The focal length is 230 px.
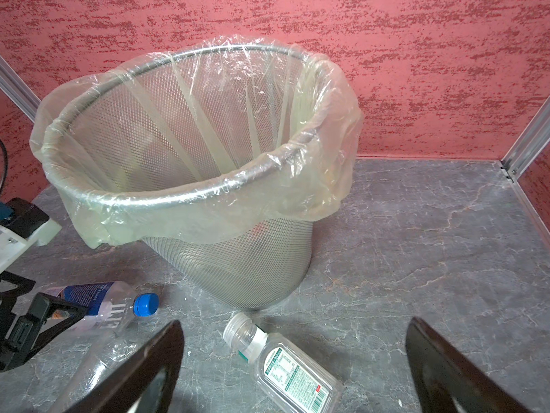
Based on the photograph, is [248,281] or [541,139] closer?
[248,281]

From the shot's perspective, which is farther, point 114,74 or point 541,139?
point 541,139

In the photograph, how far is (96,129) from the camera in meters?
0.265

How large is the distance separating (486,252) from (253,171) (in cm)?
44.5

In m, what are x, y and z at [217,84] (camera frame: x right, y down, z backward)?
(-0.082, -0.165, -0.337)

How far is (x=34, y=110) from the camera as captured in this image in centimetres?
65.6

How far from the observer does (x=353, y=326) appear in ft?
1.120

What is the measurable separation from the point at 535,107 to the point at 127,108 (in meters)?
0.710

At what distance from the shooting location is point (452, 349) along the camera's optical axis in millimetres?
70

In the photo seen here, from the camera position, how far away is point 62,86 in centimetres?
24.9

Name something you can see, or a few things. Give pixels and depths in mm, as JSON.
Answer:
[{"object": "green-labelled bottle", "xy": [287, 371], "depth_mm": 273}]

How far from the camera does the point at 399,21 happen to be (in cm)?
36.3

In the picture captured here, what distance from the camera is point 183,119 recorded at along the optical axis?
1.142 ft

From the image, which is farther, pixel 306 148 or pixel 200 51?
pixel 200 51

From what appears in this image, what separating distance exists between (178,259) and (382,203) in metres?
0.390

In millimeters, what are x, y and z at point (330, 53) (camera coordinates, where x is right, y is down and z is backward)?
(104, -267, -419)

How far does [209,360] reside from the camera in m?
0.349

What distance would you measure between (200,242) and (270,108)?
237mm
